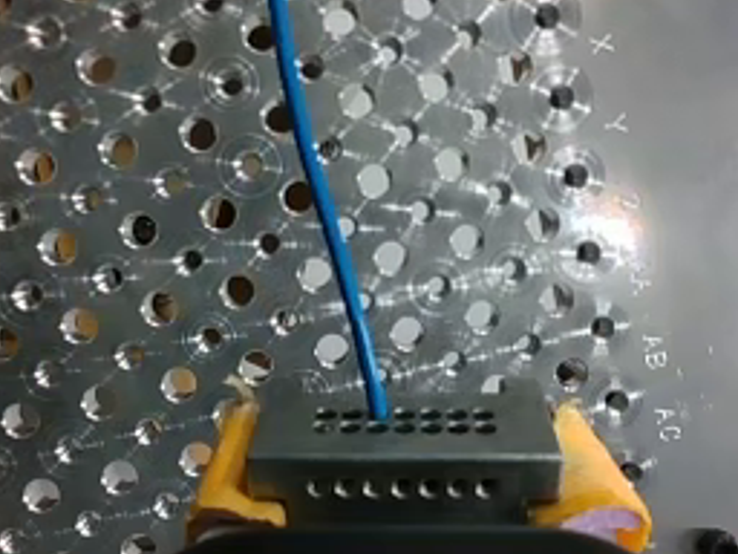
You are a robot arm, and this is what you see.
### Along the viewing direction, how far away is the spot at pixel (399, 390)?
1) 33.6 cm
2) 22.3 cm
2

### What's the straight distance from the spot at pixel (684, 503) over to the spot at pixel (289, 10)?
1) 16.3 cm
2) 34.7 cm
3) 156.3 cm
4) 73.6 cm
1

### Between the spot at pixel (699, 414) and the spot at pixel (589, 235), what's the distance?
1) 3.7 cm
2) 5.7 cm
2

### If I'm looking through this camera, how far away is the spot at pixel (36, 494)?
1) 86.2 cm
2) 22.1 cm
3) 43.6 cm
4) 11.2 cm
2

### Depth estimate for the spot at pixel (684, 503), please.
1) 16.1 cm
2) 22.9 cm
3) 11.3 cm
2

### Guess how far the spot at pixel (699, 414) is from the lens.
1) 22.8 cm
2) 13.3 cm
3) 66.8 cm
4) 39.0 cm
1

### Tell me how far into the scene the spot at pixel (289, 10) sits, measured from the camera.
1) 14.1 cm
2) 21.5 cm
2

